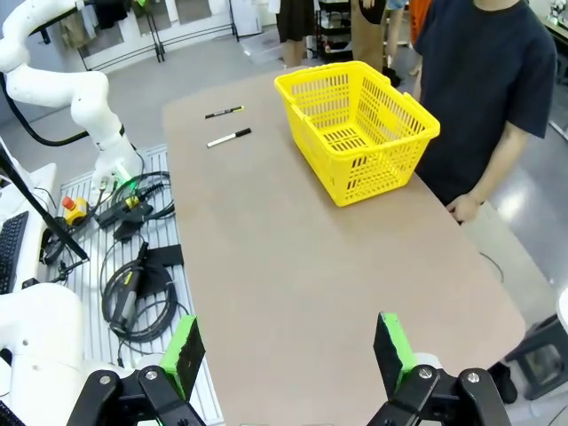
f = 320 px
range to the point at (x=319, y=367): 50.8 cm
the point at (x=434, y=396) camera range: 8.4 cm
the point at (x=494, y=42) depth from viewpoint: 54.9 cm
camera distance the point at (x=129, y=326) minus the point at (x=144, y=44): -270.2 cm
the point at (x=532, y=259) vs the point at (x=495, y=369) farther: The point at (x=532, y=259)
